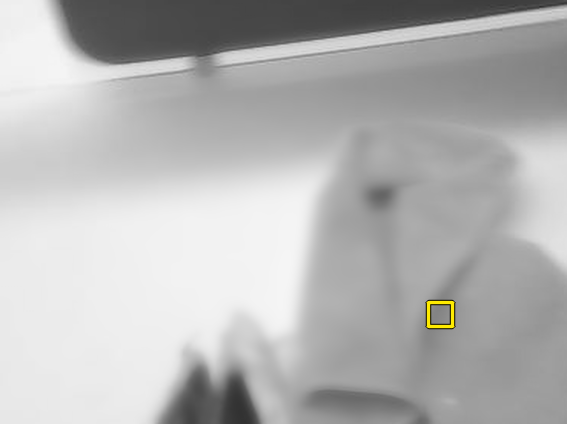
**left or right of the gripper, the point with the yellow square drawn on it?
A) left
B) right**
B) right

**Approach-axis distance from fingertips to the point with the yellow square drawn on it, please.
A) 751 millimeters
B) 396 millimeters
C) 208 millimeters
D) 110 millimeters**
C) 208 millimeters

